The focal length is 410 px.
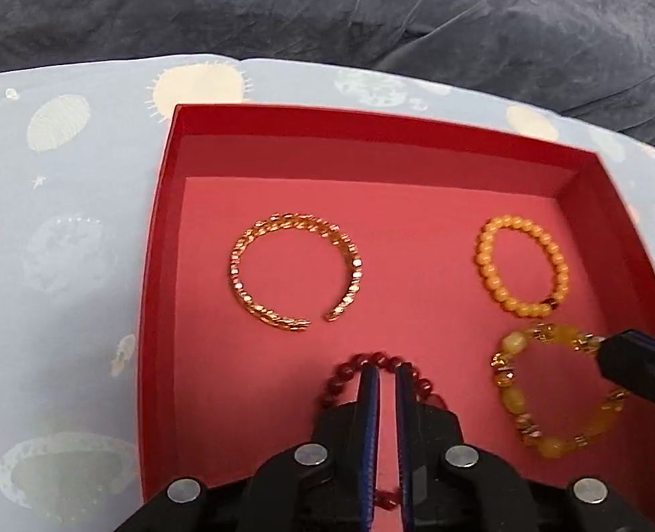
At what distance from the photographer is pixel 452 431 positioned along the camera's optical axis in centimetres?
8.6

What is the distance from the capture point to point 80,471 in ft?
0.421

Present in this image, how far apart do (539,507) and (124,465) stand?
144mm

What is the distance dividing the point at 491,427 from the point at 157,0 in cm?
68.4

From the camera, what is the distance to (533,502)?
58 mm

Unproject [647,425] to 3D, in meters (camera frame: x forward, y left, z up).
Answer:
(0.165, -0.173, -0.090)

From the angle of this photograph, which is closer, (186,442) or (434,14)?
(186,442)

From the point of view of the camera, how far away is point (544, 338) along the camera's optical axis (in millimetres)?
190

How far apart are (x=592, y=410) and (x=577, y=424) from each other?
0.048 ft

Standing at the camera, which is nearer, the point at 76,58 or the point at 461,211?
the point at 461,211

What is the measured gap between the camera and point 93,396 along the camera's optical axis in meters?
0.145

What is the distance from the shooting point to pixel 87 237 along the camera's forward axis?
0.582ft

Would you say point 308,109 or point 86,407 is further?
point 308,109

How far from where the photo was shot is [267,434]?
0.497 feet

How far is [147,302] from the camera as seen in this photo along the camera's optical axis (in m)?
0.121

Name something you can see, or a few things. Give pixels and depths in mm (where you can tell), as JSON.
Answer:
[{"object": "gold cuff", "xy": [296, 271], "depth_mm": 188}, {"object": "red box", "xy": [373, 133], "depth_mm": 192}, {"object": "amber bracelet", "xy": [558, 392]}]

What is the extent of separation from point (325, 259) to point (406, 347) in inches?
2.17

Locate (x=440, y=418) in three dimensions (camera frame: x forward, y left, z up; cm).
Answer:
(9.1, -2.6, -3.7)
